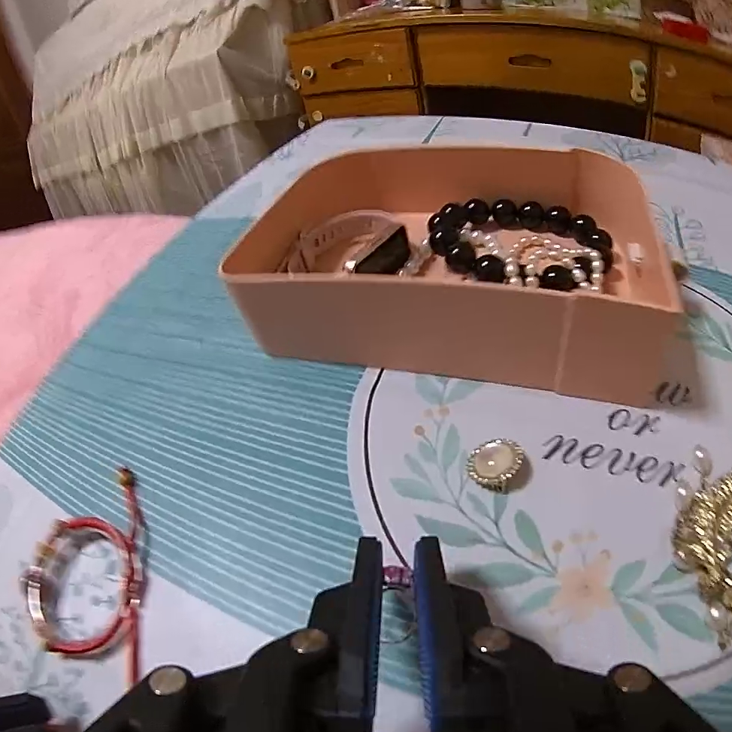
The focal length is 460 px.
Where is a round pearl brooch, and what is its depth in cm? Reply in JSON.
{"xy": [496, 466], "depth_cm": 15.1}
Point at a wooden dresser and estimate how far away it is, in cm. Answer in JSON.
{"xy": [545, 71], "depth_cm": 67.5}
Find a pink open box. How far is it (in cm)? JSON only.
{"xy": [470, 334], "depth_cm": 15.8}
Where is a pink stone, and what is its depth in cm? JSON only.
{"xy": [398, 576], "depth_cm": 13.7}
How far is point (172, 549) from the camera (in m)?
0.156
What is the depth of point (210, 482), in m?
0.170
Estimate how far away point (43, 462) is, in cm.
19.6
